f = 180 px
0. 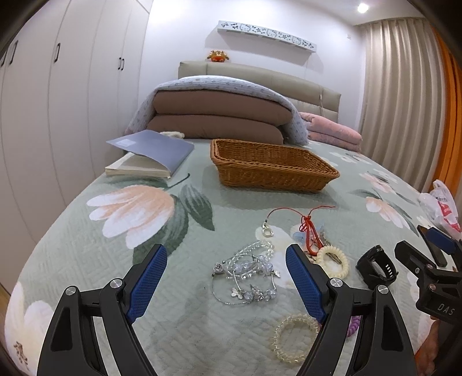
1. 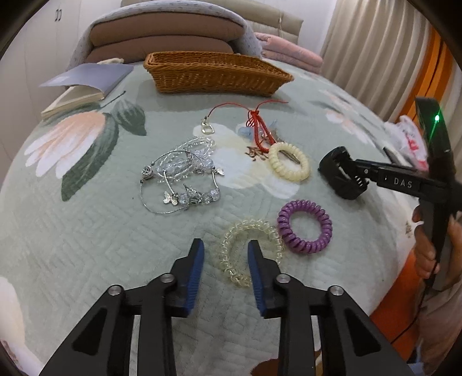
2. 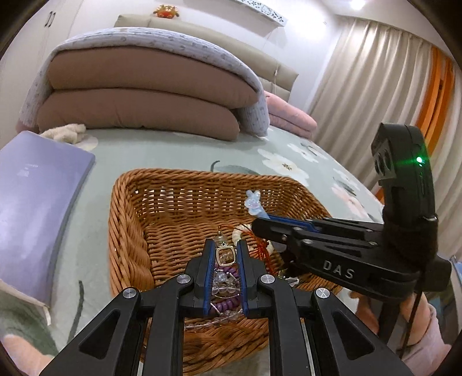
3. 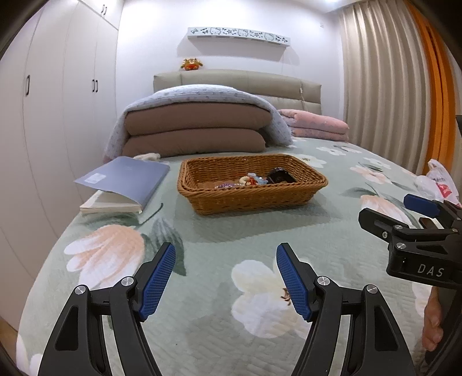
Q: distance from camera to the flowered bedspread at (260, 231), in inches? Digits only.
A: 11.2
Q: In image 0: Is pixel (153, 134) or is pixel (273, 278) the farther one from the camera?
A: pixel (153, 134)
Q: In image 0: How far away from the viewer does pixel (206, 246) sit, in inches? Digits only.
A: 8.6
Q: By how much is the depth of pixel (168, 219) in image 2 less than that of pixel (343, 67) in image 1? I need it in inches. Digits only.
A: 44.1
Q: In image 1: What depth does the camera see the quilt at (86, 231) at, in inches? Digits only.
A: 4.2
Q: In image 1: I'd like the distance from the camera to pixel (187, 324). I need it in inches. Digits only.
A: 3.5
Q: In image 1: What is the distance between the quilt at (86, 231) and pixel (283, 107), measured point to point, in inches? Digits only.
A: 14.3
